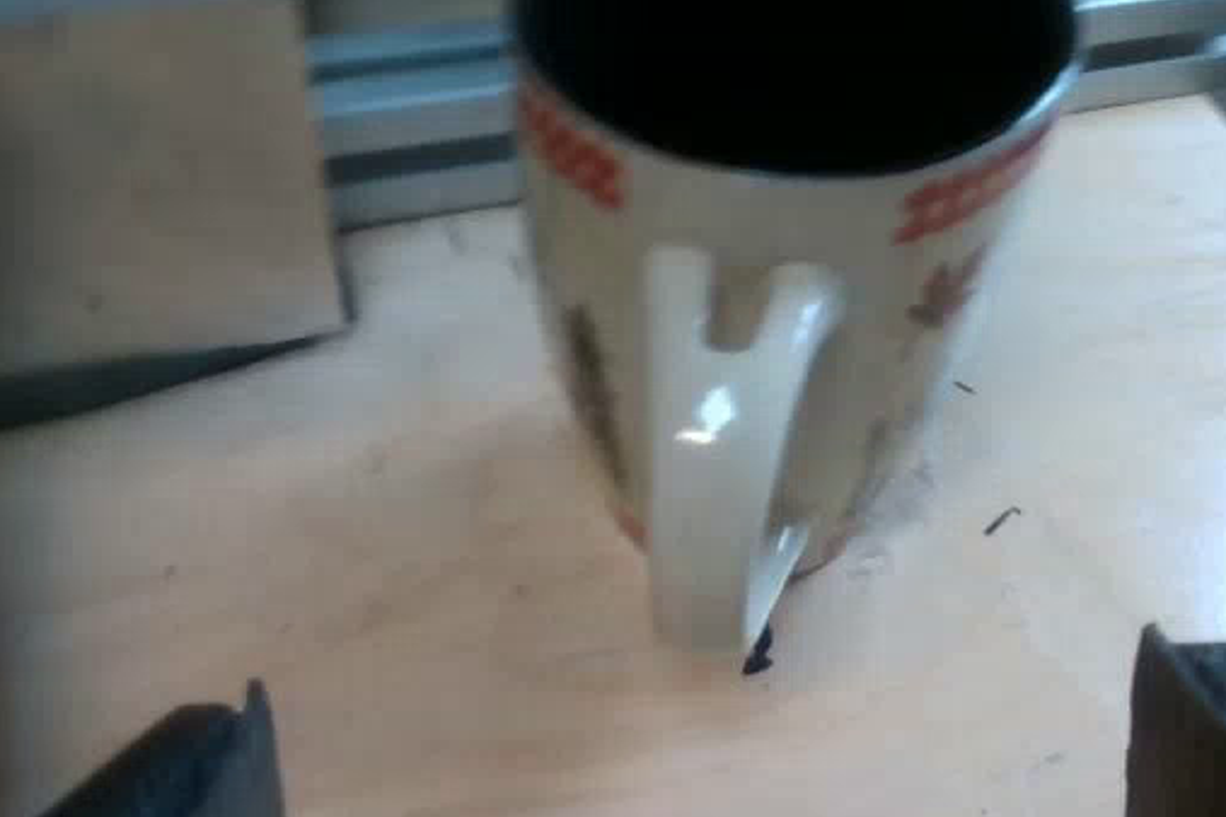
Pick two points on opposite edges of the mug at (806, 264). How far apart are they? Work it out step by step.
Real size ≈ 6.7 cm
Edge pixels: (535, 264), (985, 264)
Size in pixels = 985 - 535 = 450 px
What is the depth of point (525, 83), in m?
0.20
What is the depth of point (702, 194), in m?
0.19
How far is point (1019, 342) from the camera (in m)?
0.32
